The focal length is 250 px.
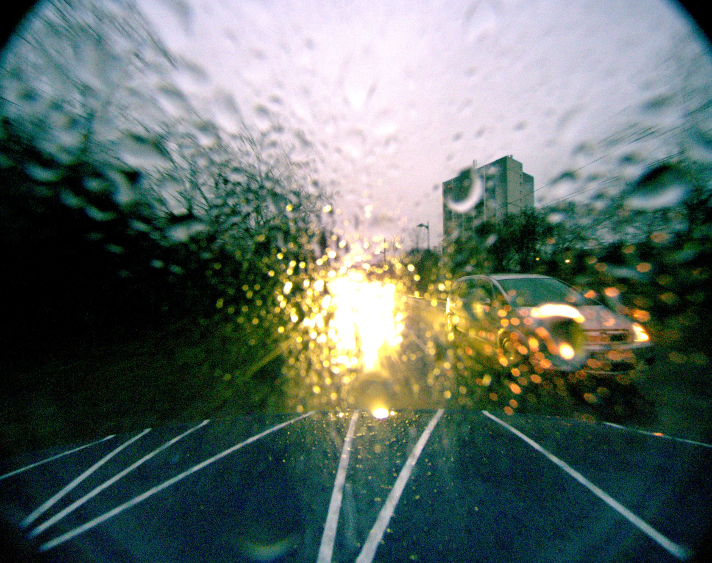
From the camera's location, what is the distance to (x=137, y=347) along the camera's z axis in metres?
5.42

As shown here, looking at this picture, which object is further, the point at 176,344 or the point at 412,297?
the point at 412,297

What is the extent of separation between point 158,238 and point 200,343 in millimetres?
5826

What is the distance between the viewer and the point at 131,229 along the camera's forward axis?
7.84 meters

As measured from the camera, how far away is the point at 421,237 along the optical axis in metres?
24.4

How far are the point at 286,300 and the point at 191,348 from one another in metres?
11.3

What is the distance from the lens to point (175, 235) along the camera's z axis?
11.0 meters

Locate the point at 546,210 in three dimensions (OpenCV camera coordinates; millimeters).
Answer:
(25150, -9797, 33277)

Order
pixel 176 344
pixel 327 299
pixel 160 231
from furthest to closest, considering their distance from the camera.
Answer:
pixel 327 299, pixel 160 231, pixel 176 344

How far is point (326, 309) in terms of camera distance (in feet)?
47.4

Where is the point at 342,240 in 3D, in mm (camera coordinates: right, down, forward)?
(-2782, -8306, 47906)

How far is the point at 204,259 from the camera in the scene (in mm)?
12180

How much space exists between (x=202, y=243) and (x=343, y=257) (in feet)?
148

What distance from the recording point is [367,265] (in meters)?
64.9

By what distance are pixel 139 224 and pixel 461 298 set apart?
30.1ft

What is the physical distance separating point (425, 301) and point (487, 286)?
12.9 m

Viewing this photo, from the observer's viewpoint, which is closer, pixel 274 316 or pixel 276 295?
pixel 274 316

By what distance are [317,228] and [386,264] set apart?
1936 centimetres

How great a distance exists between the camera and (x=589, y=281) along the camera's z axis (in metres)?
28.7

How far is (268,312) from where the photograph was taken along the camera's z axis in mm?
12339

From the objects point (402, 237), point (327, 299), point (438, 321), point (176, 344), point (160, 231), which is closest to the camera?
point (176, 344)

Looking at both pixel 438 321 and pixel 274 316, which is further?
pixel 274 316

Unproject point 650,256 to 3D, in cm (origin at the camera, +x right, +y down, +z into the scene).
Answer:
(3394, -317, 2893)
